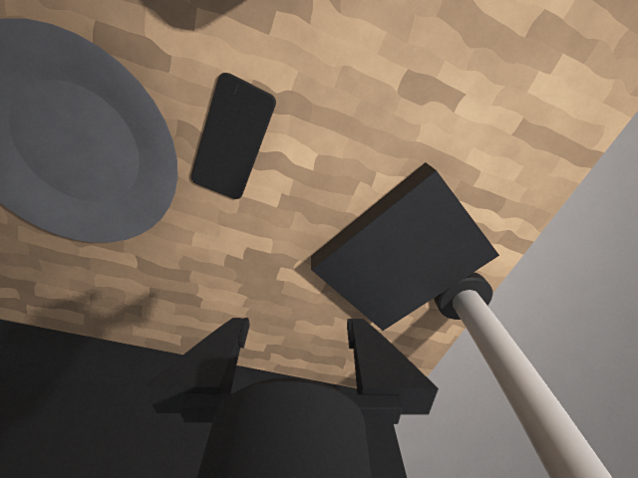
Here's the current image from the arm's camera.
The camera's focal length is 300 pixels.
By my estimate, the box at x=404, y=250 is 41.8cm from the camera.
Ranking the plate at x=79, y=137 and point x=34, y=32 by depth, the farther comes out as the plate at x=79, y=137.
The vector from the box at x=404, y=250 to the phone at x=232, y=135 has a length of 27.1cm.
The estimated distance from point x=34, y=32 to the plate at x=79, y=137 is 10.6cm.
In camera coordinates, the phone at x=232, y=135 has a depth of 36.5cm.
The nearer to the camera, of point x=157, y=463 and point x=569, y=135, is point x=569, y=135.
